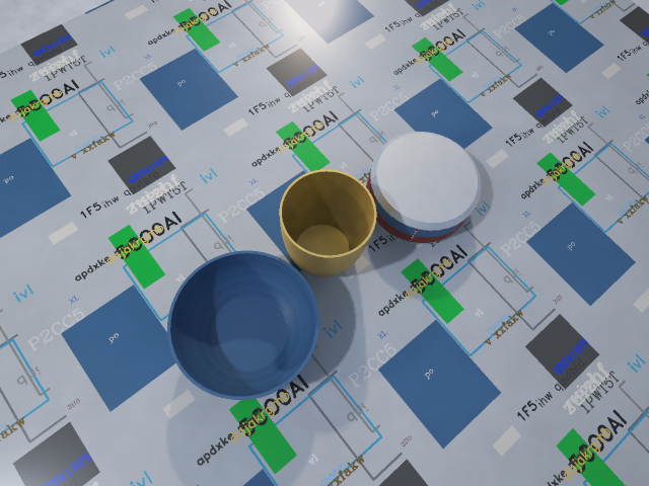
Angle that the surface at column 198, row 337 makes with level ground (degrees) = 46
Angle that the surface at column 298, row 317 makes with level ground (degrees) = 49
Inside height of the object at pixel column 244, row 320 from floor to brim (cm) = 3.6
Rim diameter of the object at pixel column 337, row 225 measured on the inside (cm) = 5.9
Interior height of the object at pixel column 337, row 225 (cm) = 6.8
